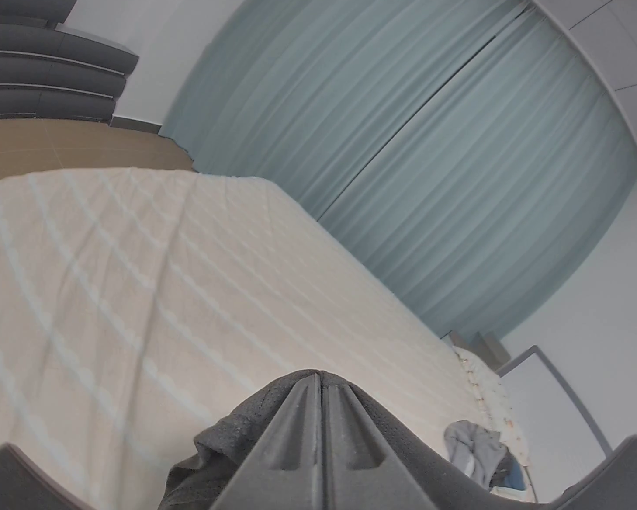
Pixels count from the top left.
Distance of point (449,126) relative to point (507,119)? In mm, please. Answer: 424 mm.
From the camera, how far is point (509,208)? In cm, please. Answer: 119.2 cm.
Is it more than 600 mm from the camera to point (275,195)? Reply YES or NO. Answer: YES.
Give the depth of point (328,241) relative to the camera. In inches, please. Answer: 43.2 in.
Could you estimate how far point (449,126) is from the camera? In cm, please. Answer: 115.8 cm.
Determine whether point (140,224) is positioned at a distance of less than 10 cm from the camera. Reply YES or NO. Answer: NO.
